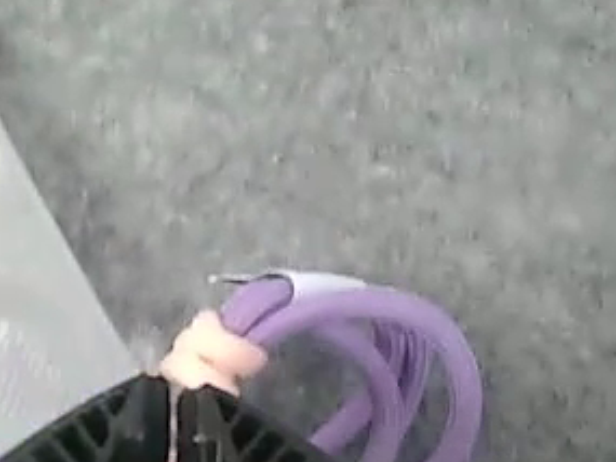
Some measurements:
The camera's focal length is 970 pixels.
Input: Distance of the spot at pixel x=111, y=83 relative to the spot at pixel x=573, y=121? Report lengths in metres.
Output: 0.116
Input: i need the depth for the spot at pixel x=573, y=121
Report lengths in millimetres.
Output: 249
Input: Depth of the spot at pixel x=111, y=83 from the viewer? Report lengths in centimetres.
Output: 24.5
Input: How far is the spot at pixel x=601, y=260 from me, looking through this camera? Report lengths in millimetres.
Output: 232
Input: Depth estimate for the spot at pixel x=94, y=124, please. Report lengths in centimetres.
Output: 23.9
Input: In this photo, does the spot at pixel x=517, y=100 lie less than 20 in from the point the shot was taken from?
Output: Yep.
